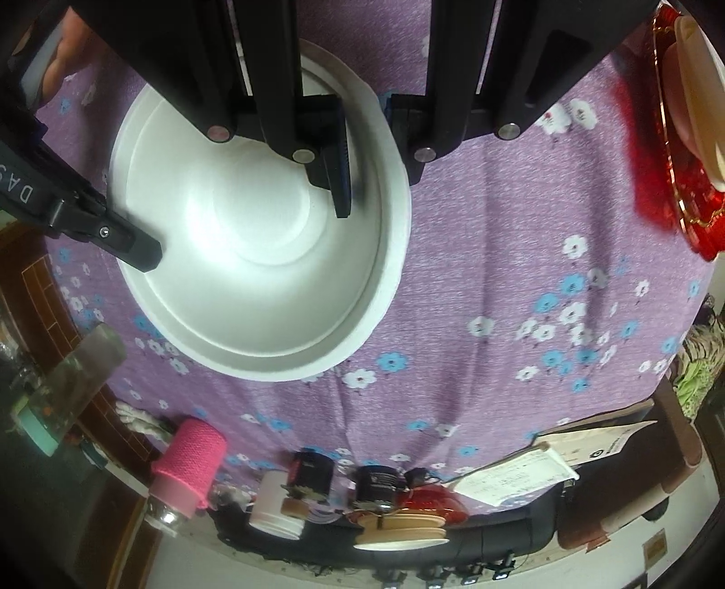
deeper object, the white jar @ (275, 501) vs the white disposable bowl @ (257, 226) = white jar
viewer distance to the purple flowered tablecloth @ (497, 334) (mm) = 189
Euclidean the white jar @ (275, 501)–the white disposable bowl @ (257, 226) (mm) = 404
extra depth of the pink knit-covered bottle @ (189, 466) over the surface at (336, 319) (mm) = 131
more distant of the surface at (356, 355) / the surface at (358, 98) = surface at (356, 355)
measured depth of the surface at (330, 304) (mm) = 126
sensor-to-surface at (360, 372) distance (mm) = 217
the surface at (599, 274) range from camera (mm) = 153
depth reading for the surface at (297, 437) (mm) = 289
